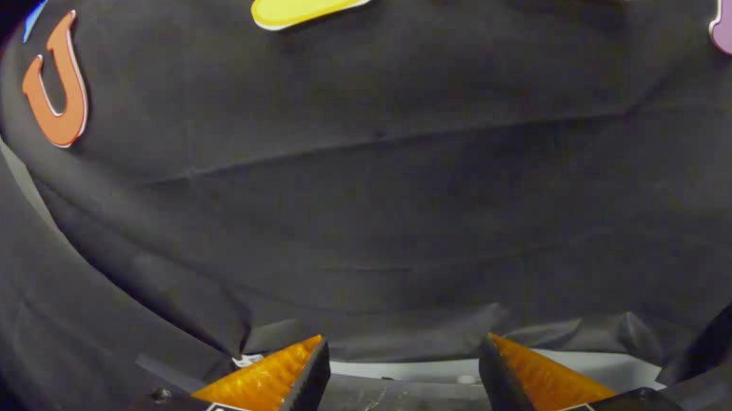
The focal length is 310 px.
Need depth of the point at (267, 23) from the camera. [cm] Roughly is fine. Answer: 24 cm
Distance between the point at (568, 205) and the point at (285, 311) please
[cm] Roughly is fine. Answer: 82 cm
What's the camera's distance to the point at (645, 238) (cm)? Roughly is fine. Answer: 42 cm
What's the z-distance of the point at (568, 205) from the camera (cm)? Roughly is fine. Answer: 39 cm
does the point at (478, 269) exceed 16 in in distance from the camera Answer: yes
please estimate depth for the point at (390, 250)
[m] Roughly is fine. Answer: 0.52 m
